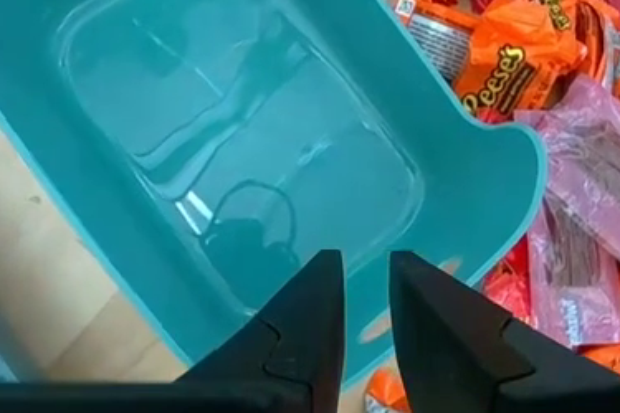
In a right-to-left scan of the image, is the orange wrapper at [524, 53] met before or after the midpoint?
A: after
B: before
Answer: B
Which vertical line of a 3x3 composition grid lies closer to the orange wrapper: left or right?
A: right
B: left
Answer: A
